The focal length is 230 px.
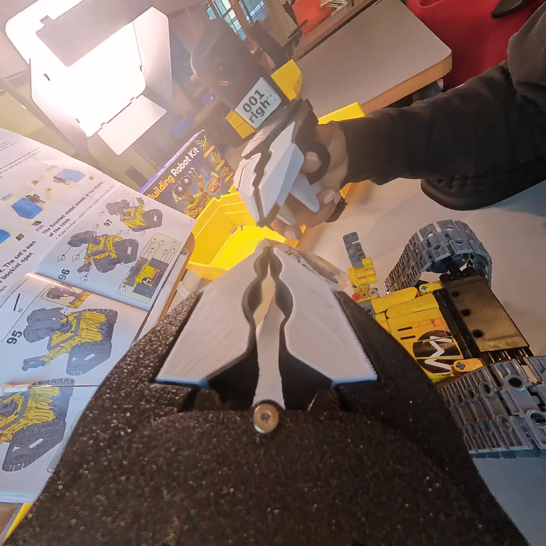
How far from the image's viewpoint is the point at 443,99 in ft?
0.852

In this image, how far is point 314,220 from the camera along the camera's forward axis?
0.855ft

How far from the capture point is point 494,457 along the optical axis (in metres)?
0.177

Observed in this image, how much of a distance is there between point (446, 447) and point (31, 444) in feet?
1.038

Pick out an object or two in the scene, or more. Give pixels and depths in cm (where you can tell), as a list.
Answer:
- kit box [189,177]: 63.3 cm
- open instruction booklet [88,236]: 30.1 cm
- printed sticker sheet [313,264]

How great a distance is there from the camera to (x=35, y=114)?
10.905 feet

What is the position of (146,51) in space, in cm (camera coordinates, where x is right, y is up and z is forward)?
(-26.8, 47.1, 48.8)

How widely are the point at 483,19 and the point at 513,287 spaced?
913mm

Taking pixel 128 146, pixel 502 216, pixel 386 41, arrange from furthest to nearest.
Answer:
1. pixel 386 41
2. pixel 128 146
3. pixel 502 216

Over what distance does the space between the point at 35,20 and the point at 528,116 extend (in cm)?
64.0

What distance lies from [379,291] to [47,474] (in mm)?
400

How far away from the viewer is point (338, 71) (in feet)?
2.690

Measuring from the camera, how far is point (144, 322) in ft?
0.939

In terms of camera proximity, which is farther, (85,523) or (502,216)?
(502,216)

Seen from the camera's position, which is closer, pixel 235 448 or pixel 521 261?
pixel 235 448

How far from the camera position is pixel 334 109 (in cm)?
64.4

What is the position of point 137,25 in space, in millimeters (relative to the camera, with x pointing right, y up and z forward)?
(-260, 476, 441)

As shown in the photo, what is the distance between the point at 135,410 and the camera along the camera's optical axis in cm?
5.7
